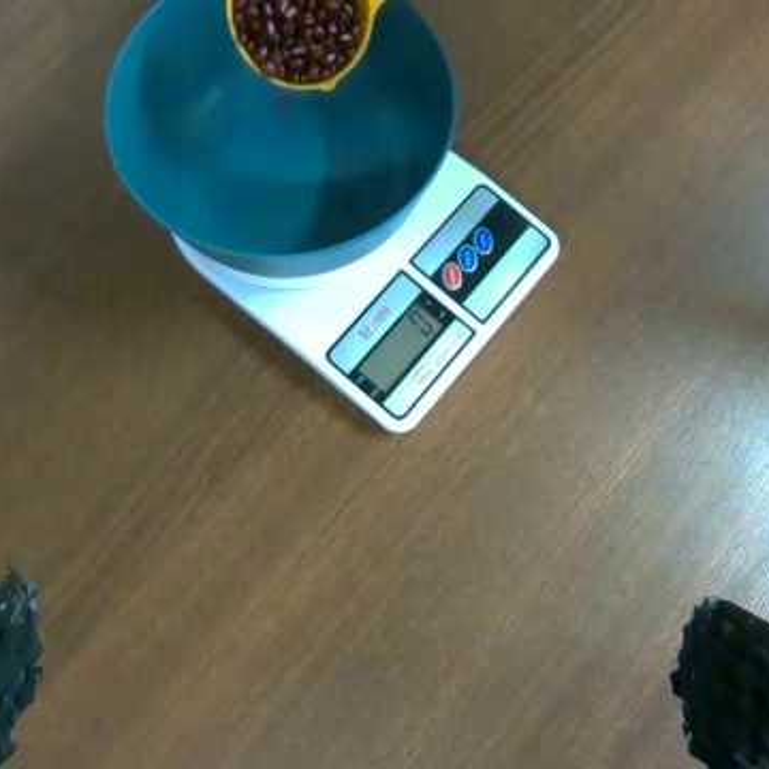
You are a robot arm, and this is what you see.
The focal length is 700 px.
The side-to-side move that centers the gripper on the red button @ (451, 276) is 0.046 m right.
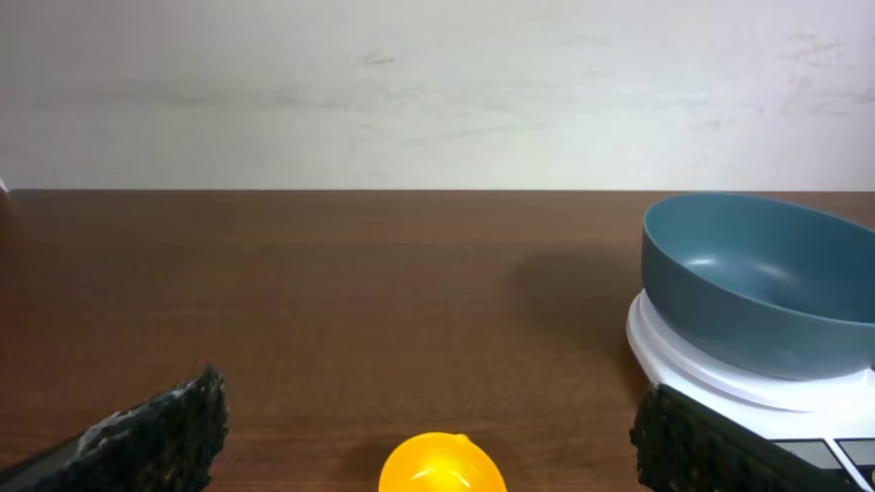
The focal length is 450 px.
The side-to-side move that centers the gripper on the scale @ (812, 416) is 0.232 m right.
